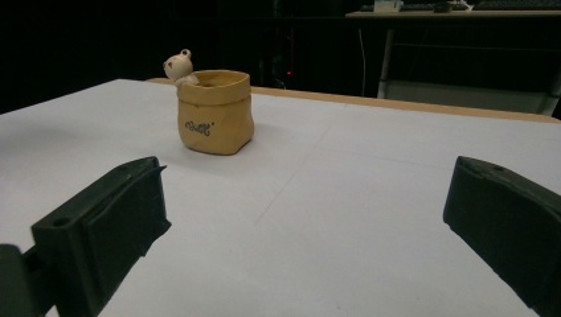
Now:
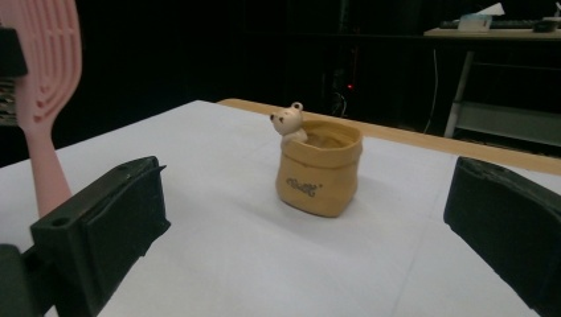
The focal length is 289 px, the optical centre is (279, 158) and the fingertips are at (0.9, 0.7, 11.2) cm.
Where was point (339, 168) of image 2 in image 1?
[227, 105]
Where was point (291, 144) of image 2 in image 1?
[183, 88]
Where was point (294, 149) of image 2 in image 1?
[186, 92]
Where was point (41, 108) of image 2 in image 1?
out of view
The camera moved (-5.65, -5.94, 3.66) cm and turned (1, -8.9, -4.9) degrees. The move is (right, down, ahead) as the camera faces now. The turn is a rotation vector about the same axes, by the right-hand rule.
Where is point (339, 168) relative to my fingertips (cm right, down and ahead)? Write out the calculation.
Same point in image 1: (227, 105)
Lens distortion: small
Corrected for the turn = (227, 105) rotated by (-1, 8.9, 4.9) degrees = (277, 109)
Parallax in x = 277 − 339 = -62 px
Pixels from centre = 277 − 279 = -2 px
Depth = (focal length × move right − pixels from centre × move ahead) / parallax = (289 × (-5.65) − (-2) × 3.66) / (-62) = (-1632.85 − (-7.32)) / (-62) = -1625.53 / (-62) = 26.2 cm
Right of the camera = (x − centre x) × depth / focal length = (339 − 279) × 26.2 / 289 = 5.4 cm
Down from the camera = (y − centre y) × depth / focal length = (168 − 158) × 26.2 / 289 = 0.9 cm
From the fingertips = (right, down, depth) − fingertips = (5.4, 0.9, 26.2) − (0.9, 0.7, 11.2) = (4.5, 0.2, 15.0) cm
Between the fingers? no
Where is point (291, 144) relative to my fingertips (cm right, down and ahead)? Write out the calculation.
Same point in image 1: (183, 88)
Lens distortion: small
Corrected for the turn = (183, 88) rotated by (-1, 8.9, 4.9) degrees = (237, 90)
Parallax in x = 237 − 291 = -54 px
Pixels from centre = 237 − 279 = -42 px
Depth = (focal length × move right − pixels from centre × move ahead) / parallax = (289 × (-5.65) − (-42) × 3.66) / (-54) = (-1632.85 − (-153.72)) / (-54) = -1479.13 / (-54) = 27.4 cm
Right of the camera = (x − centre x) × depth / focal length = (291 − 279) × 27.4 / 289 = 1.1 cm
Down from the camera = (y − centre y) × depth / focal length = (144 − 158) × 27.4 / 289 = -1.3 cm
From the fingertips = (right, down, depth) − fingertips = (1.1, -1.3, 27.4) − (0.9, 0.7, 11.2) = (0.2, -2.0, 16.2) cm
Between the fingers? no
